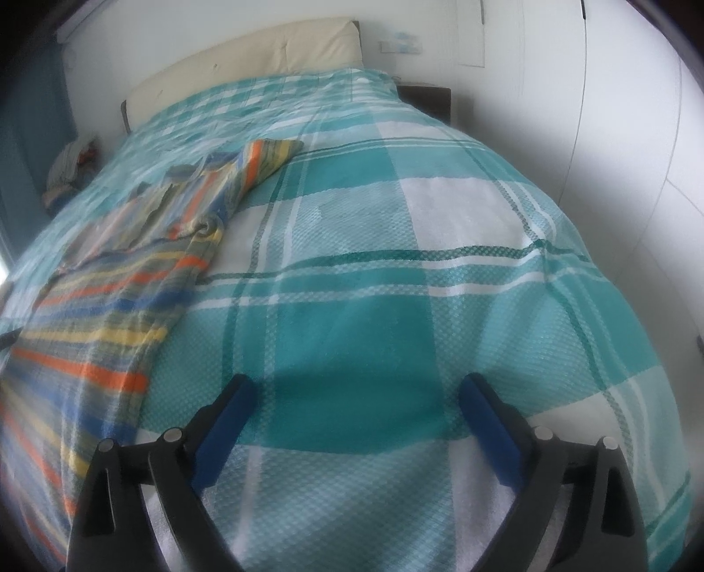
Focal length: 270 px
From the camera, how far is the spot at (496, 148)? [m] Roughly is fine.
Its depth is about 1.10 m.

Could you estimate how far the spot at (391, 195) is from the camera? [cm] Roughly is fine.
It's about 16 cm away.

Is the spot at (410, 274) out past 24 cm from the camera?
no

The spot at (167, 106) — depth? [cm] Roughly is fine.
Maybe 100 cm.

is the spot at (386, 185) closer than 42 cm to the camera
yes

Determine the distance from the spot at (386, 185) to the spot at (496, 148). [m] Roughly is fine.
Estimated: 1.37 m.

